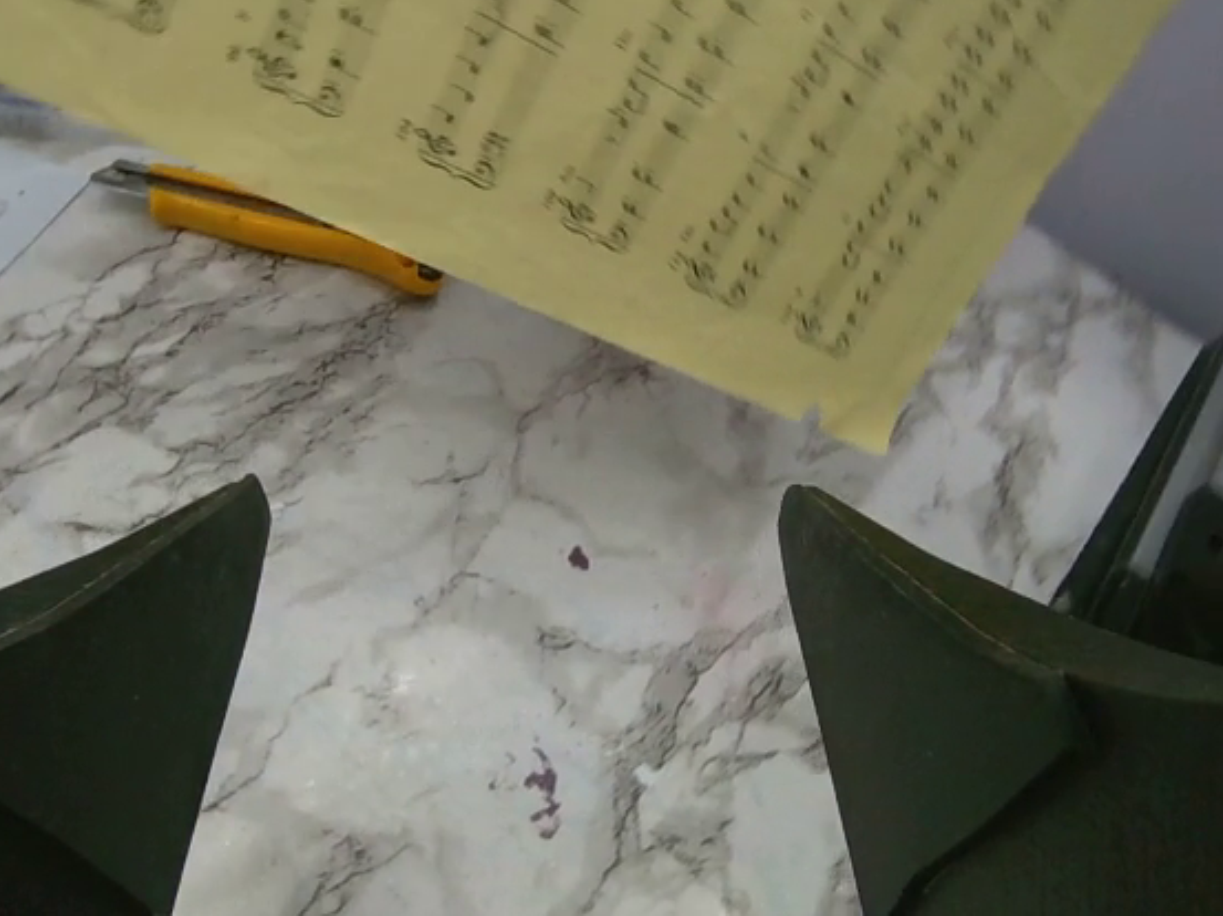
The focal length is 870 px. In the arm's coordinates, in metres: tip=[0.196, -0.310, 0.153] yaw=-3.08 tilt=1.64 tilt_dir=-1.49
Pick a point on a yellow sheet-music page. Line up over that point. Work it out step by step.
Yellow sheet-music page: pixel (733, 109)
Where the gripper would land: (378, 786)
Error right in the picture ≈ 0.049 m
Error up in the picture ≈ 0.127 m
Picture right, in the arm's axes = (cos(yaw), sin(yaw)) = (cos(-3.08), sin(-3.08)) = (-0.998, -0.062)
Picture up, in the arm's axes = (-sin(yaw), cos(yaw)) = (0.062, -0.998)
Move = error right × picture right + error up × picture up = 0.049 × (-0.998, -0.062) + 0.127 × (0.062, -0.998) = (-0.041, -0.130) m
New position = tip + move = (0.196, -0.310) + (-0.041, -0.130) = (0.155, -0.440) m
Length of the move = √((-0.041)² + (-0.130)²) = 0.136 m
Lined up before moving (within 0.02 m)? 0.136 ≥ 0.02, so no
